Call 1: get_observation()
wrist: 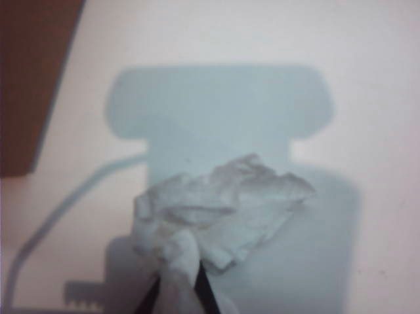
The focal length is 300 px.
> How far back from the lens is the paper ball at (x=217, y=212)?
10.4 cm.
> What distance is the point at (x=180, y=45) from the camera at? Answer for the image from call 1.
11.1 cm.
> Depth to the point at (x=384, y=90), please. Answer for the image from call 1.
10.5 cm.
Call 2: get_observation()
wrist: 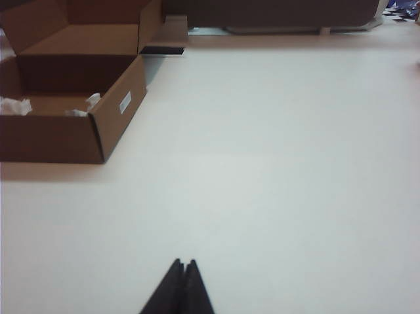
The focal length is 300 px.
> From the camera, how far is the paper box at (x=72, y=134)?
31.1 cm.
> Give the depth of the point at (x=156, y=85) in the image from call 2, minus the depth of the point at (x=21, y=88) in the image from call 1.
41.1 cm.
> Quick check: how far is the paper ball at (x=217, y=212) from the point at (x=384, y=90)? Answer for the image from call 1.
7.3 cm.
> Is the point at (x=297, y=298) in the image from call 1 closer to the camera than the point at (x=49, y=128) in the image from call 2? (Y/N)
Y.
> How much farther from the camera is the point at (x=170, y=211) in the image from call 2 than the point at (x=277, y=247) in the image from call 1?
16.9 cm.
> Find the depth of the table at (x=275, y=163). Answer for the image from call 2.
33.0 cm.
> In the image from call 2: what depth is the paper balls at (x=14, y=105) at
37.6 cm.
